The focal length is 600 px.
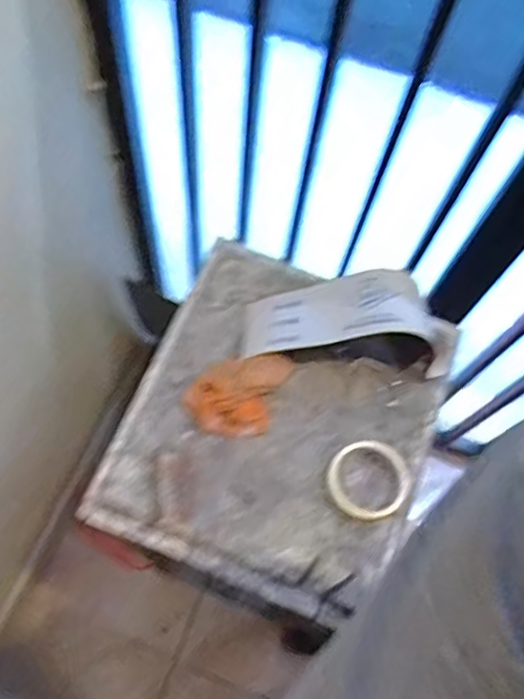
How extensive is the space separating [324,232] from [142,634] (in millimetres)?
1076

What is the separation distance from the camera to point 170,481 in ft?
2.426

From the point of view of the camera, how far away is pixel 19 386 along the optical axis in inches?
39.68

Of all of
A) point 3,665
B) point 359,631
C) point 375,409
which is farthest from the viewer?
point 3,665

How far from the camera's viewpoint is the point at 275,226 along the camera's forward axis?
108.1cm

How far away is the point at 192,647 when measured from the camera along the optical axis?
144.5 centimetres

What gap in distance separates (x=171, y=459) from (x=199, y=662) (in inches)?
36.94

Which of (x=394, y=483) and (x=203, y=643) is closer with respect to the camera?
(x=394, y=483)

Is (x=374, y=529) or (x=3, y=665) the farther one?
(x=3, y=665)

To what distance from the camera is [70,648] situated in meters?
1.400

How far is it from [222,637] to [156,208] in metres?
1.042

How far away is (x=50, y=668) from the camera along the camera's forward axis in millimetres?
1372

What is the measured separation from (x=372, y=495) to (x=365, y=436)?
0.268 ft

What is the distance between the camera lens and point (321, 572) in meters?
0.717

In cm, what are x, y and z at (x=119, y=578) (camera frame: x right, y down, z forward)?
(-35.6, 57.2, 144.3)

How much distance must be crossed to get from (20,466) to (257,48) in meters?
0.807

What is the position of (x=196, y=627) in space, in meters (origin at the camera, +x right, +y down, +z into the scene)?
(-0.165, 0.700, 1.457)

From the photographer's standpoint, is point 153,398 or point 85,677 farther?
point 85,677

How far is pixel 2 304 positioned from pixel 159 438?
1.132ft

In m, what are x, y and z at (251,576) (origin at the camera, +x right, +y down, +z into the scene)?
(-0.012, 0.277, 0.712)

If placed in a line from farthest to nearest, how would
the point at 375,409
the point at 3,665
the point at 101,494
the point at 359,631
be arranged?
the point at 3,665 > the point at 375,409 > the point at 101,494 > the point at 359,631

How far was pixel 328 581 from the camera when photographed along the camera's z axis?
714 millimetres

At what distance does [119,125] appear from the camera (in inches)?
39.19
